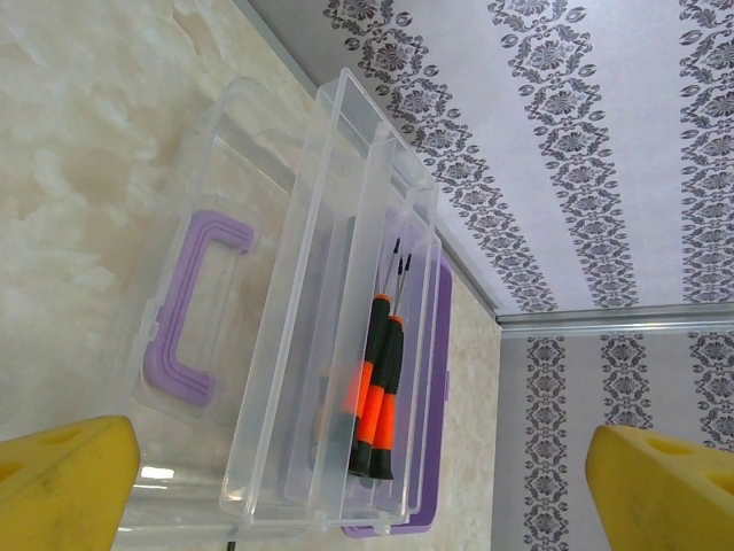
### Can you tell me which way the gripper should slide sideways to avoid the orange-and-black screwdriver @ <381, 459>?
left

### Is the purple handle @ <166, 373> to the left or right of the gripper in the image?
left

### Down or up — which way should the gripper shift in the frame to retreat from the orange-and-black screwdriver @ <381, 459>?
up

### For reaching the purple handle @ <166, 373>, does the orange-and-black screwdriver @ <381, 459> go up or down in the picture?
up

